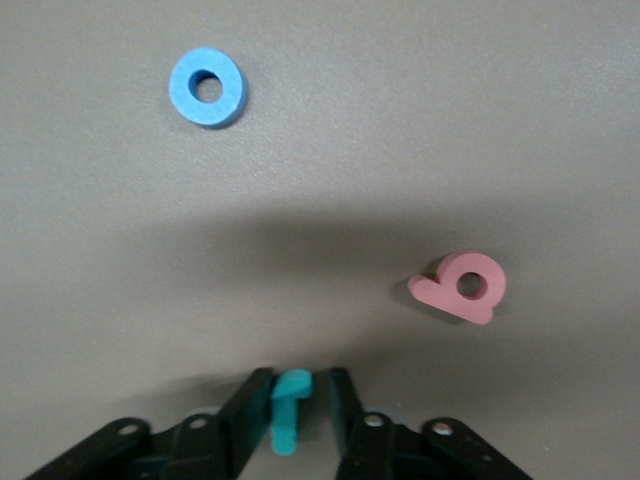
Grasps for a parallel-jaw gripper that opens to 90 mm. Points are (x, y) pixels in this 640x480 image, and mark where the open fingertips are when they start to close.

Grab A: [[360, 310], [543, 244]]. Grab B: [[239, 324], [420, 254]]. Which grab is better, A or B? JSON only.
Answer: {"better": "A", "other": "slips"}

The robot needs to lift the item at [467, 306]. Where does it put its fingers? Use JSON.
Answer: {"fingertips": [[431, 334], [482, 221]]}

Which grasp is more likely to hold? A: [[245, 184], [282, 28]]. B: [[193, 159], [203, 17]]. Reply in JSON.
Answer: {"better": "B", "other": "slips"}

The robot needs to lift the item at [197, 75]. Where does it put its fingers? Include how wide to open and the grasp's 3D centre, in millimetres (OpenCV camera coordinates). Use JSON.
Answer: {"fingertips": [[166, 142], [255, 39]], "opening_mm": 47, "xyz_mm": [-40, -53, 135]}

